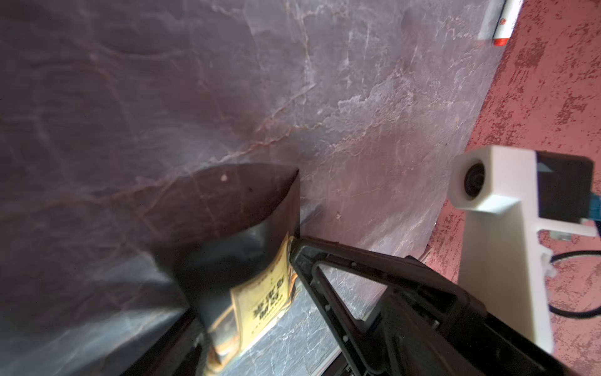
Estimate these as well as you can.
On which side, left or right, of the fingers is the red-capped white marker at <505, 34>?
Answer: Right
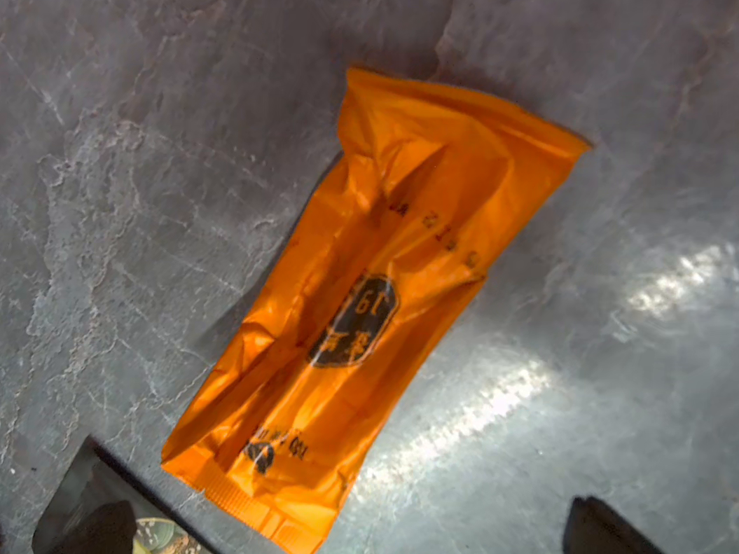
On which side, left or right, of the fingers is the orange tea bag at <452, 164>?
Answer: Right
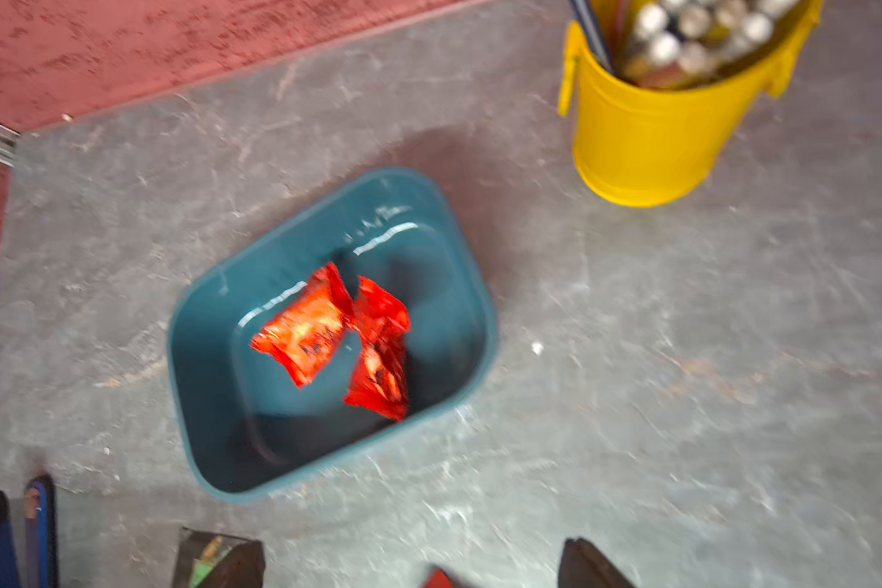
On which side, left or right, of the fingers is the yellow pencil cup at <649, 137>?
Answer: Right
